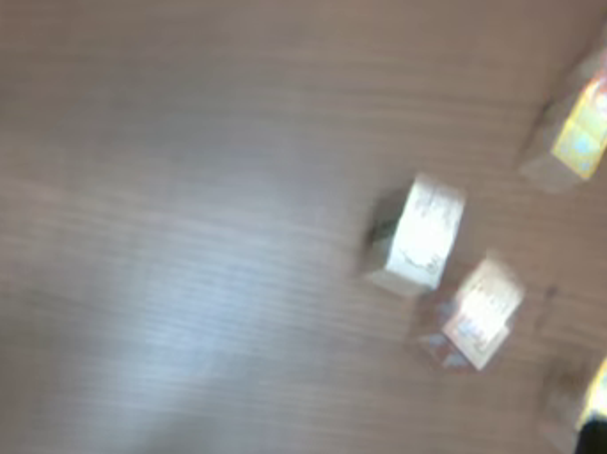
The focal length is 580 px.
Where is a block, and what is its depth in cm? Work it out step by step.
Location: (414, 229)
Edges: (375, 221), (452, 249)
Size in the image = √((452 - 375)² + (249 - 221)²) = 82 px
Real size ≈ 4.2 cm
Depth = focal length × real size / size in the image = 580 × 4.2 / 82 = 29.7 cm
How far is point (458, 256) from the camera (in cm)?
33.6
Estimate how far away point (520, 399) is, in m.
0.33
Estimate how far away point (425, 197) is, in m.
0.31
